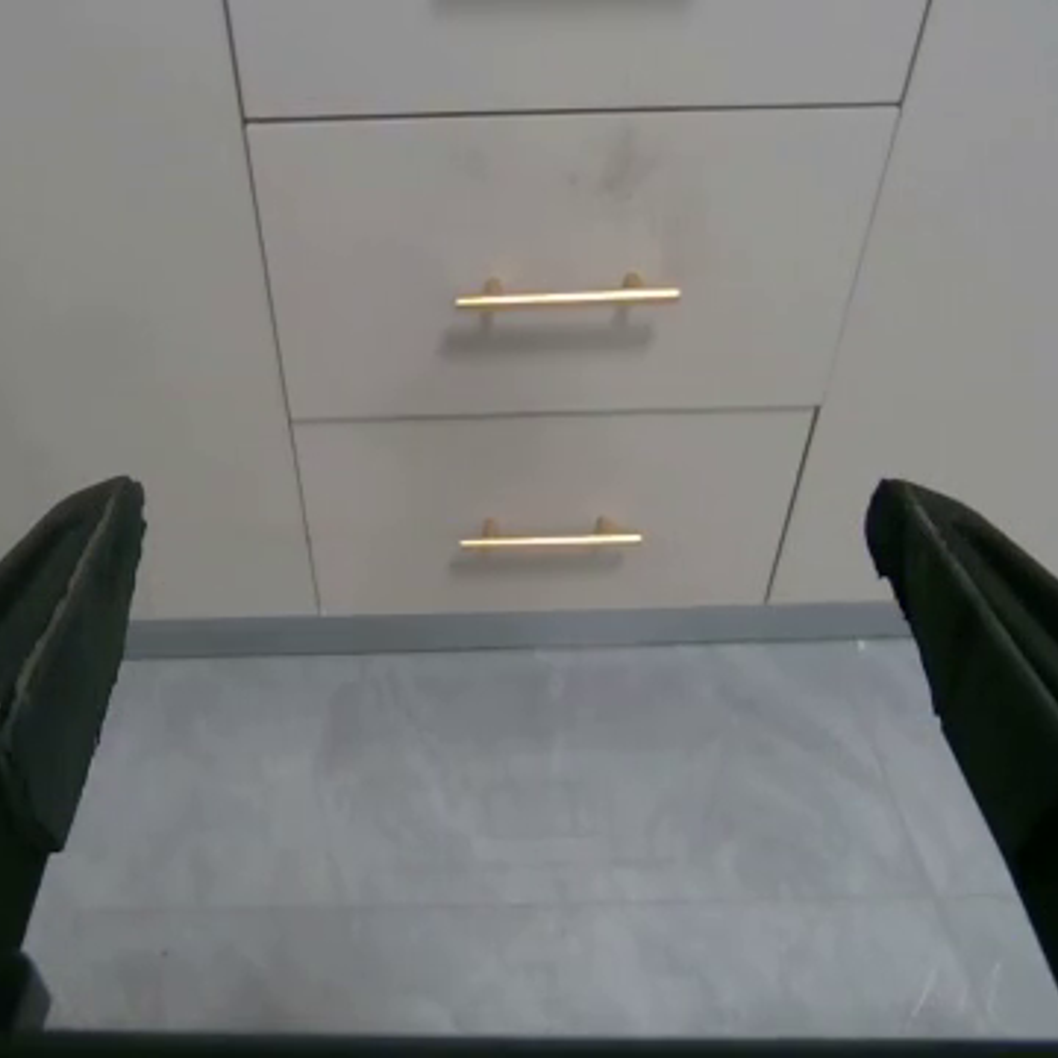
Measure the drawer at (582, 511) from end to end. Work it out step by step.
Actual size ≈ 39.1 cm
Endpoints: (309, 520), (785, 506)
Apparent size = √((785 − 309)² + (520 − 506)²) = 476 px
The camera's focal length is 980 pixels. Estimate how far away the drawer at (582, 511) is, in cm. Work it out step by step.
Distance from the camera = focal length × actual size ÷ apparent size = 980 × 39.1 ÷ 476 = 80.5 cm
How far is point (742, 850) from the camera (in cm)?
81.4
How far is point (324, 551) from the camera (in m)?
0.835
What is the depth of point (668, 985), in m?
0.741
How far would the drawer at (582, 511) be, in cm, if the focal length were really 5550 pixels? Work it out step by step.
Distance from the camera = focal length × actual size ÷ apparent size = 5550 × 39.1 ÷ 476 = 455.9 cm
